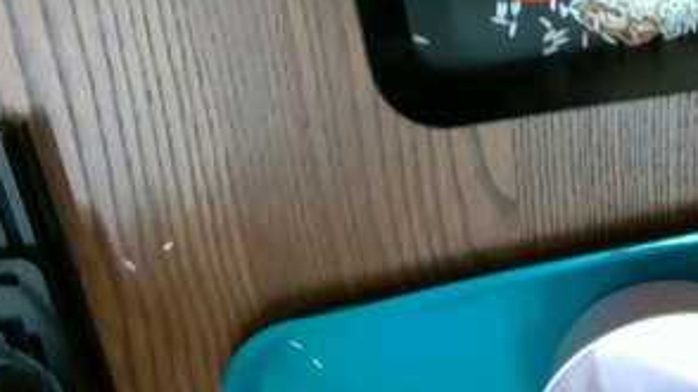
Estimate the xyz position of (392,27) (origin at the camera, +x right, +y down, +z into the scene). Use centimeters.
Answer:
(1.7, -6.3, 28.3)

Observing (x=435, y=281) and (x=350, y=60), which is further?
(x=435, y=281)

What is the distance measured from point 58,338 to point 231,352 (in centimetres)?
7.6

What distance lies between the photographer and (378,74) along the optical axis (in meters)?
0.262

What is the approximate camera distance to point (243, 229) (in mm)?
345

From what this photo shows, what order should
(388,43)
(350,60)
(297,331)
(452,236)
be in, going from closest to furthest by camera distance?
(388,43) < (350,60) < (452,236) < (297,331)

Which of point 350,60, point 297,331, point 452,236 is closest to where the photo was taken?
point 350,60

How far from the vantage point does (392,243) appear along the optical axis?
1.098 feet

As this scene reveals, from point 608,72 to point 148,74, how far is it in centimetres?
18.4

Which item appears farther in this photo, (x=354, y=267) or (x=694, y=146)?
(x=354, y=267)

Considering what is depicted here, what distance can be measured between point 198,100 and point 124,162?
0.151ft

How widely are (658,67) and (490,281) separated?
0.111 metres

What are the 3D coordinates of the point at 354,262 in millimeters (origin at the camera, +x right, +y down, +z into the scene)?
(3, 29, 342)

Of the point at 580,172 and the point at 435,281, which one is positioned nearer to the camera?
the point at 580,172

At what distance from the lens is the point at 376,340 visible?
1.157ft

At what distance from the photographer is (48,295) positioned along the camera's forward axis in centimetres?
34.8

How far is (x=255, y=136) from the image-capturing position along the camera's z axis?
0.326 m

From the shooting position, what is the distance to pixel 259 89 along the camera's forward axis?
1.038 ft

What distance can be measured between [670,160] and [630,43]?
52 millimetres

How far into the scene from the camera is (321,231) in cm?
33.9

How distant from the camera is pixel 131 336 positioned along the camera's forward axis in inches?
14.99

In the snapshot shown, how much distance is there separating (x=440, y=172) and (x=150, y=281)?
0.475 ft

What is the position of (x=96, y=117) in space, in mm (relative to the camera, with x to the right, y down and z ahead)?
(-106, -34, 336)
